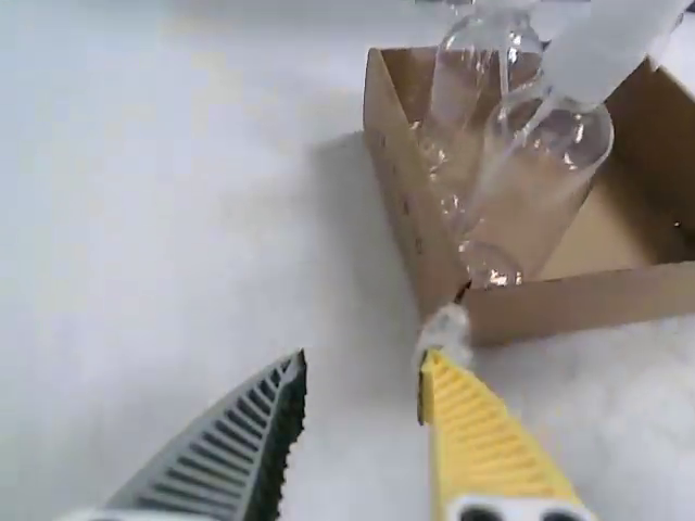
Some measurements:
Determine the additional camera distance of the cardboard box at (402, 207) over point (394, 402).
4.4 centimetres
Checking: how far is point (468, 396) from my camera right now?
11.0 centimetres
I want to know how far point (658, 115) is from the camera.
30.5 centimetres
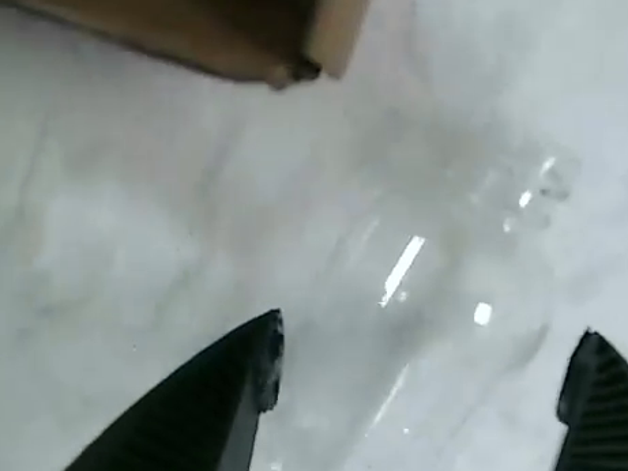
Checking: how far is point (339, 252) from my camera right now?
15.5 centimetres
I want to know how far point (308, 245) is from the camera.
15.5 centimetres
